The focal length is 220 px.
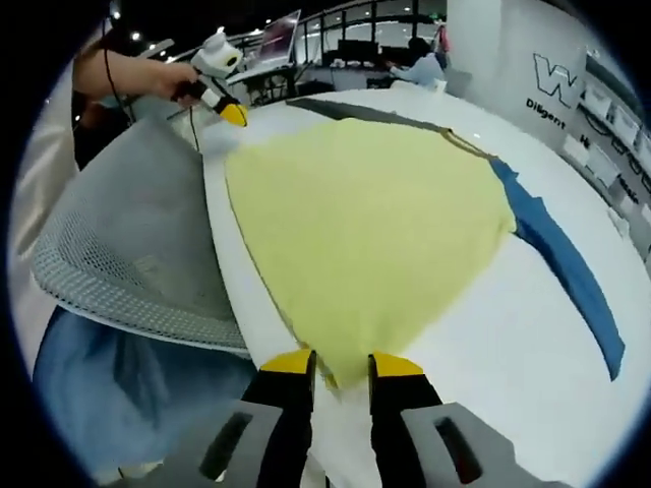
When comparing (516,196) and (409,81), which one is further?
(409,81)

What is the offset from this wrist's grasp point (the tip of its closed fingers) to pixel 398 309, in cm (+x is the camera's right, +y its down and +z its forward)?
(3.2, -1.6, 1.9)

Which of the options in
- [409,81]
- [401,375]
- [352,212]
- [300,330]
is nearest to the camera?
[401,375]

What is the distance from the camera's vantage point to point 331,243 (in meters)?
0.186

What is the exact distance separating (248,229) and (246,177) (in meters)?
0.107

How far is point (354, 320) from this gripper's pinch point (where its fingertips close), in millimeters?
19

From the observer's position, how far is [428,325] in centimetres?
13.8

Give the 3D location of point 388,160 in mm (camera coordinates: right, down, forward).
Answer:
(71, -132, 275)

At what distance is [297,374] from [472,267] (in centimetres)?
16.6

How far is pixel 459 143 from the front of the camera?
1.065ft

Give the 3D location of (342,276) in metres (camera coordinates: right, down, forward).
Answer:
(0.004, 0.017, 0.166)

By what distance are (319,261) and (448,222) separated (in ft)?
0.446

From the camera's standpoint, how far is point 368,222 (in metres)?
0.200

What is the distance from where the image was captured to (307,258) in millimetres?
177

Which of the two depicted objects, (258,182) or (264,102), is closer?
(258,182)

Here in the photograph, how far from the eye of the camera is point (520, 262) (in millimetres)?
166

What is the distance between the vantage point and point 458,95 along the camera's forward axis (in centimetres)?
146.8

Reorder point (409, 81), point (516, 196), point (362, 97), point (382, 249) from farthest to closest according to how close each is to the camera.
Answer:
point (409, 81), point (362, 97), point (516, 196), point (382, 249)

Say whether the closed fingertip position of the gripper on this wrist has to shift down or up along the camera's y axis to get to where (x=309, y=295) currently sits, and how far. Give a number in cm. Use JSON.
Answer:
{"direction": "up", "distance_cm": 2.5}

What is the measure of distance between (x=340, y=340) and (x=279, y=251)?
0.302ft

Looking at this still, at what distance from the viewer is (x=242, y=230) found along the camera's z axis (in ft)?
0.659

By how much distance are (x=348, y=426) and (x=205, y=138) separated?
61.0cm

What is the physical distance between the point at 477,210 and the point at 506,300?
0.375 feet

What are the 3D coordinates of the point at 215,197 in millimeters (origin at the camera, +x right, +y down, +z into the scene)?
(-163, -76, 247)

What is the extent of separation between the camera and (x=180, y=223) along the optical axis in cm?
18.4

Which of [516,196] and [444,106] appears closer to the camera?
[516,196]

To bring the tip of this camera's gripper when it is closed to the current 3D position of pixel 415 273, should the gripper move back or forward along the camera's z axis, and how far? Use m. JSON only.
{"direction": "forward", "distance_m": 0.037}
